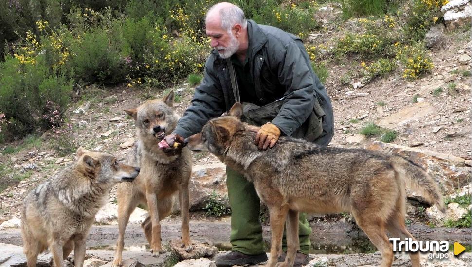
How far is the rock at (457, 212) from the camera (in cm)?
1451.6
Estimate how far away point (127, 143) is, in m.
23.17
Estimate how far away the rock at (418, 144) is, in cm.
1831.2
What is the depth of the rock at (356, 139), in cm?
1965.6
